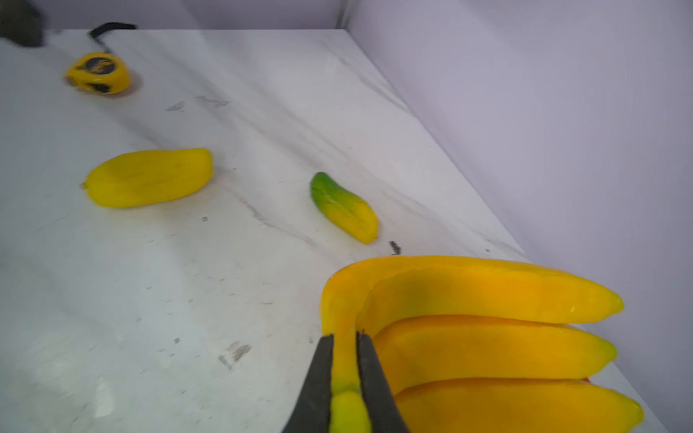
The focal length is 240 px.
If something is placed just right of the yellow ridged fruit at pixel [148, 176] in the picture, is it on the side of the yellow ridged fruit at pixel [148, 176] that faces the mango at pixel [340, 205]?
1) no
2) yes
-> 2
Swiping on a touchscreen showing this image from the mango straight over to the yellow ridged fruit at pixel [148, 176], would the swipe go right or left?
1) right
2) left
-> 2
